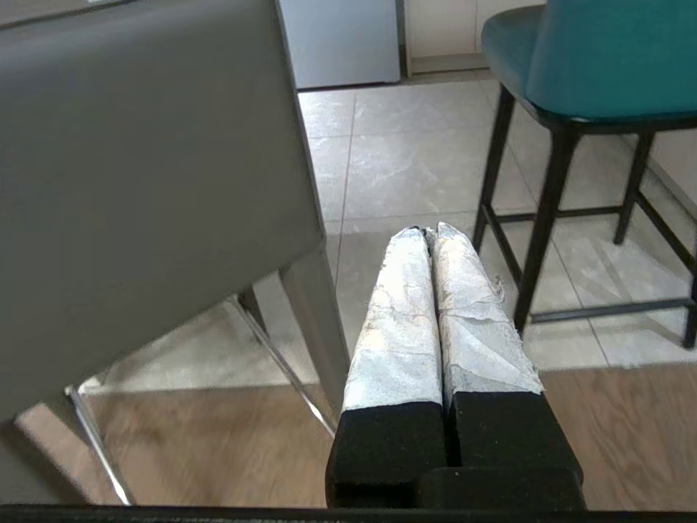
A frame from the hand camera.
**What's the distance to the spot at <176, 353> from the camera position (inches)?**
46

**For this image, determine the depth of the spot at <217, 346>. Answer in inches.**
46

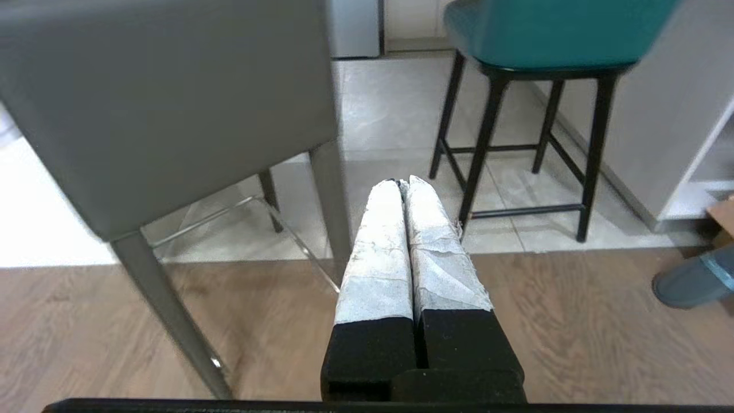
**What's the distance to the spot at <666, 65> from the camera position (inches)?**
40

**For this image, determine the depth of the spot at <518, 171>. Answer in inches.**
58

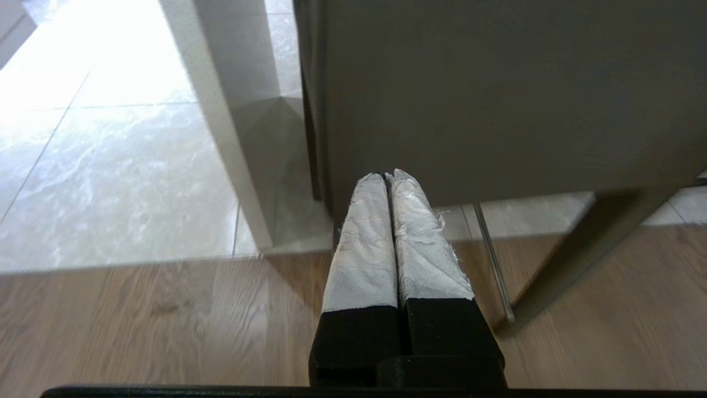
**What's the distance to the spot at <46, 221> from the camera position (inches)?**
38

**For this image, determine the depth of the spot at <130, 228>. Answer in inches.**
37

